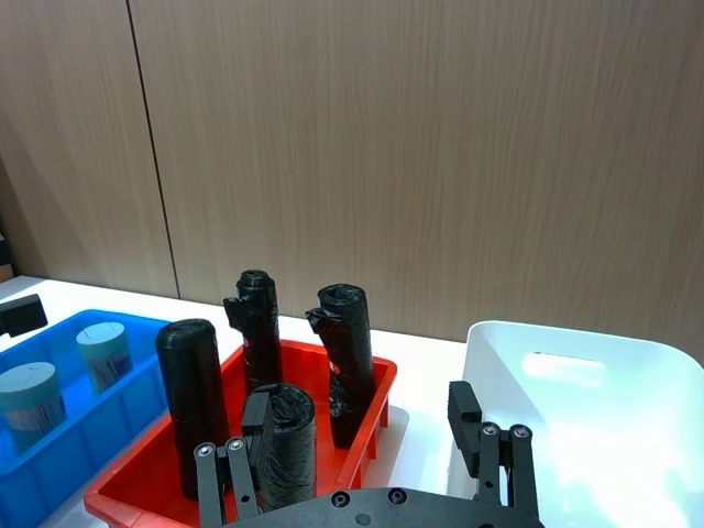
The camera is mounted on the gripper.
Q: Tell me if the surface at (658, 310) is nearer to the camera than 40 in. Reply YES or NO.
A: YES
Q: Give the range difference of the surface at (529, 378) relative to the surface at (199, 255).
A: -10.4 in
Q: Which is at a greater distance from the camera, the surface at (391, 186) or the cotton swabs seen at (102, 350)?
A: the surface at (391, 186)
